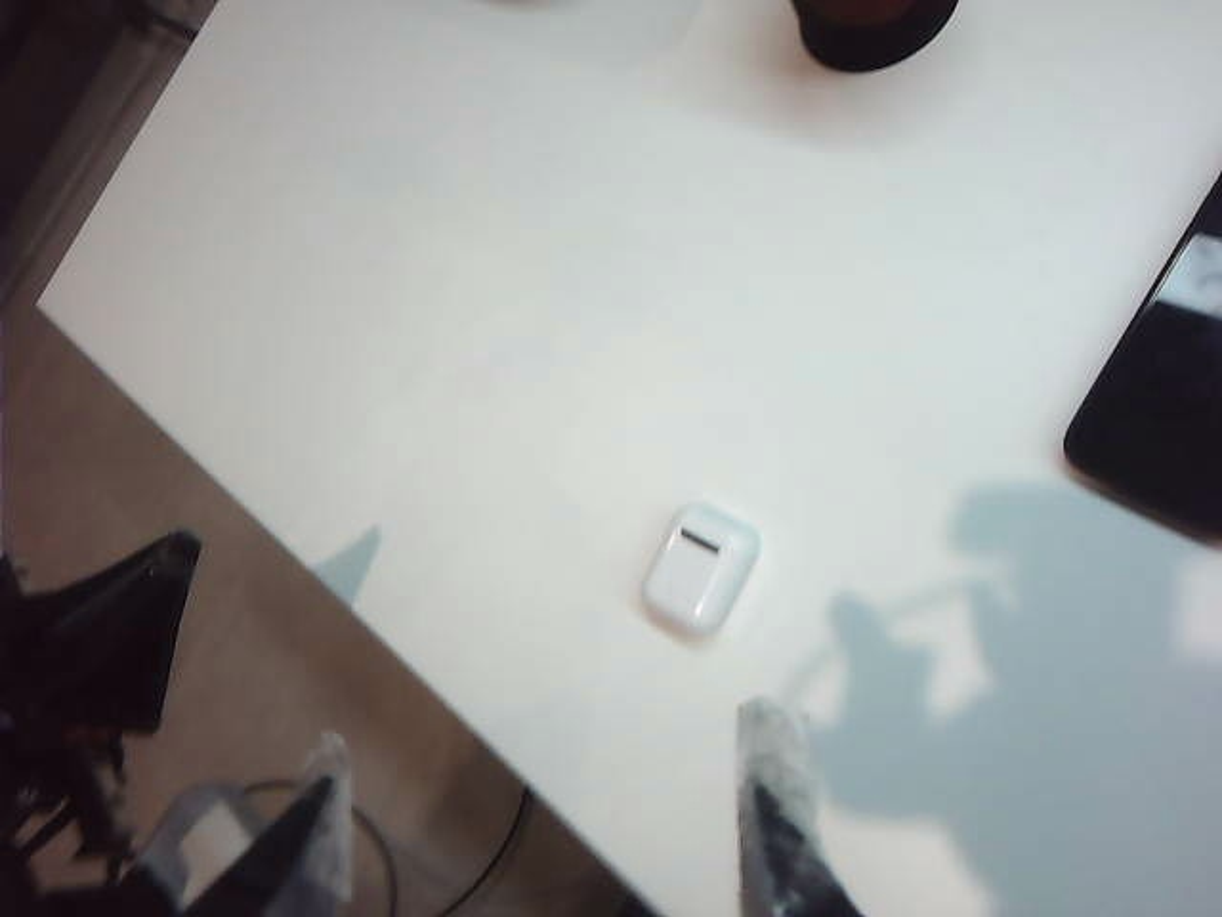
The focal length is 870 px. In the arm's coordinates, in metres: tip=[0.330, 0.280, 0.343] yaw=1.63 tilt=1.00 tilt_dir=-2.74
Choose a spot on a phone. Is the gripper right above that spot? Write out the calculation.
Phone: pixel (1161, 411)
Going straight down, the gripper lands at: (954, 804)
Error right in the picture: about 0.096 m
Error up in the picture: about 0.147 m
Picture right, in the arm's axes = (cos(yaw), sin(yaw)) = (cos(1.63), sin(1.63)) = (-0.059, 0.998)
Picture up, in the arm's axes = (-sin(yaw), cos(yaw)) = (-0.998, -0.059)
Move = error right * picture right + error up * picture up = 0.096 * (-0.059, 0.998) + 0.147 * (-0.998, -0.059) = (-0.152, 0.087) m
Target = tip + move = (0.330, 0.280) + (-0.152, 0.087) = (0.178, 0.367) m
Length of the move = sqrt((-0.152)^2 + 0.087^2) = 0.175 m
Lined up (within 0.02 m)? 0.175 >= 0.02, so no
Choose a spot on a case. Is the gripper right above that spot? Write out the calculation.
Case: pixel (699, 570)
Going straight down, the gripper lands at: (954, 804)
Error right in the picture: about -0.096 m
Error up in the picture: about 0.098 m
Picture right, in the arm's axes = (cos(yaw), sin(yaw)) = (cos(1.63), sin(1.63)) = (-0.059, 0.998)
Picture up, in the arm's axes = (-sin(yaw), cos(yaw)) = (-0.998, -0.059)
Move = error right * picture right + error up * picture up = -0.096 * (-0.059, 0.998) + 0.098 * (-0.998, -0.059) = (-0.092, -0.102) m
Target = tip + move = (0.330, 0.280) + (-0.092, -0.102) = (0.238, 0.178) m
Length of the move = sqrt((-0.092)^2 + (-0.102)^2) = 0.137 m
Lined up (within 0.02 m)? 0.137 >= 0.02, so no
